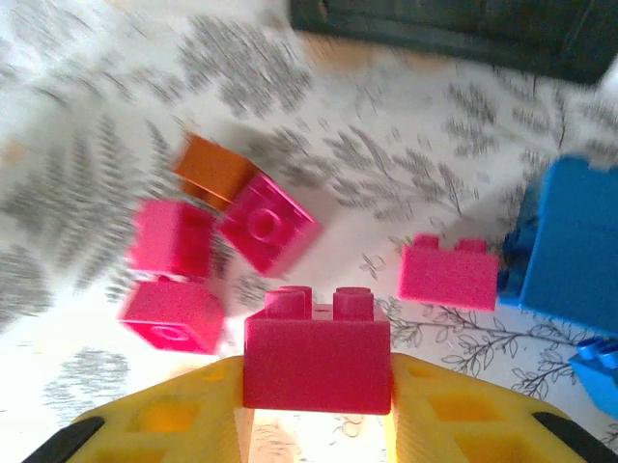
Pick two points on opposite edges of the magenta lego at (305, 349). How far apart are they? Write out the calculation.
True size ≈ 3.1 cm
Edge pixels: (244, 349), (390, 351)
Size in the image = √((390 - 244)² + (351 - 349)²) = 146 px
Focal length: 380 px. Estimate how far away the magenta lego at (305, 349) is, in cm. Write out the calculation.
Depth = focal length × true size / size in the image = 380 × 3.1 / 146 = 8.1 cm
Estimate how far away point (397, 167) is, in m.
0.17
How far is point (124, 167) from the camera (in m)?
0.21
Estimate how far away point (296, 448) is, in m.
0.16
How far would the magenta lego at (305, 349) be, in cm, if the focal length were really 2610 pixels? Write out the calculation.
Depth = focal length × true size / size in the image = 2610 × 3.1 / 146 = 55.4 cm
